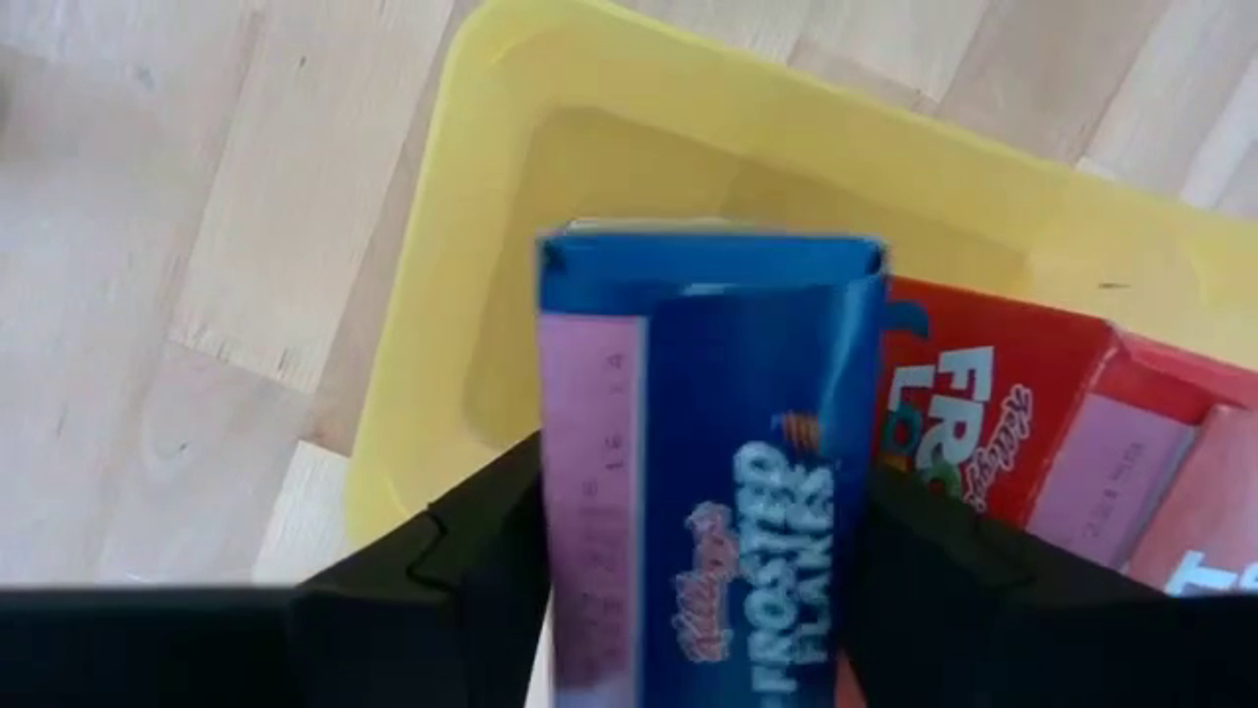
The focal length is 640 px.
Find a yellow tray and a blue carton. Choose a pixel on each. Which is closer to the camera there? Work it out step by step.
Yellow tray: pixel (588, 177), depth: about 18.9 cm
Blue carton: pixel (710, 453), depth: about 7.1 cm
Compare the depths: 7.1 < 18.9
Closer: blue carton
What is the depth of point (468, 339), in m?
0.197
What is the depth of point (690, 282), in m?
0.068
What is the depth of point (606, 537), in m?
0.075
